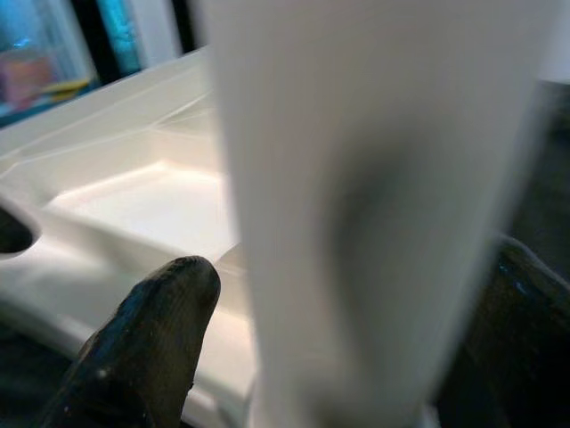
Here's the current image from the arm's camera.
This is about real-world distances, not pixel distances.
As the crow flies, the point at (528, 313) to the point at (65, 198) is 288 mm.
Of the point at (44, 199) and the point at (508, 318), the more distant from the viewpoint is the point at (44, 199).
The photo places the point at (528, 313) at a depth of 67 mm.
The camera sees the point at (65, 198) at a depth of 264 mm.
